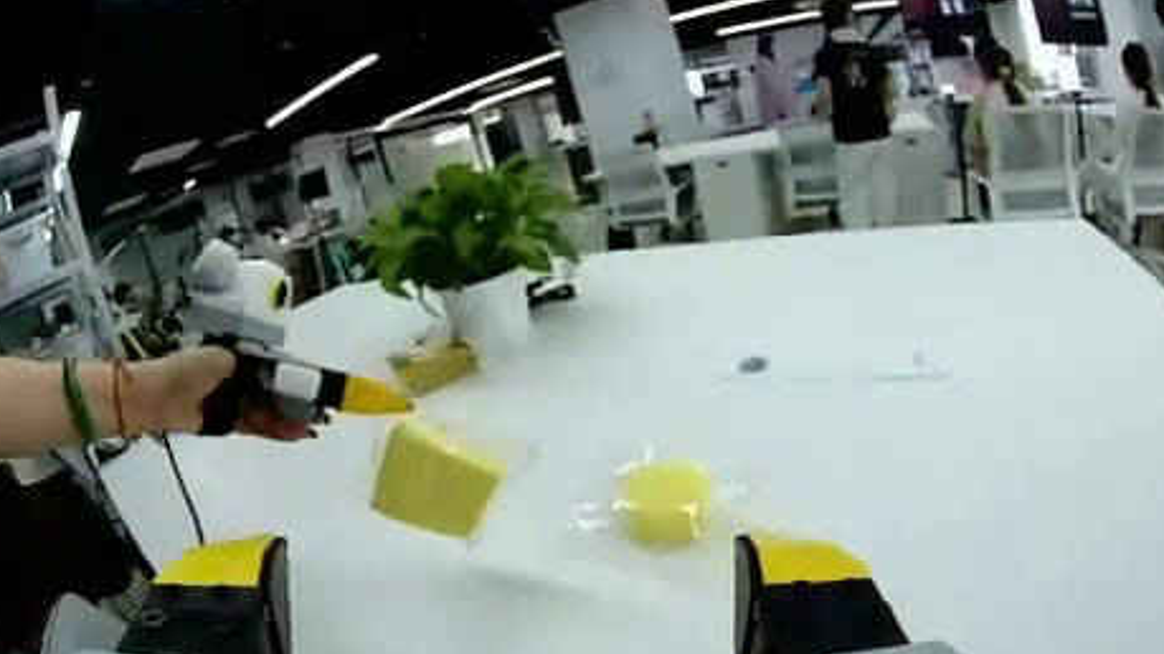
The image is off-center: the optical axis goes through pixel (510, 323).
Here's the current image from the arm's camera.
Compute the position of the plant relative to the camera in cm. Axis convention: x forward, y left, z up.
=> 81.2, 5.4, 12.3
